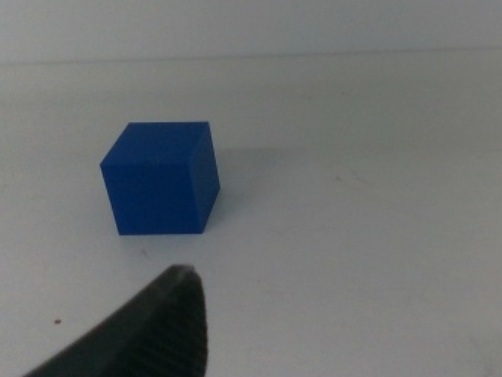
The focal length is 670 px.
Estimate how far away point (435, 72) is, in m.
0.602
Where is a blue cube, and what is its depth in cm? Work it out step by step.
Position in the image: (161, 178)
Endpoints: (105, 178), (218, 178)
Apparent size = 218 − 105 = 113 px
Physical size ≈ 7.1 cm
Depth = focal length × physical size / apparent size = 670 × 7.1 / 113 = 42.1 cm
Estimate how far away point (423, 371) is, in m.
0.317
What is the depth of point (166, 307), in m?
0.096
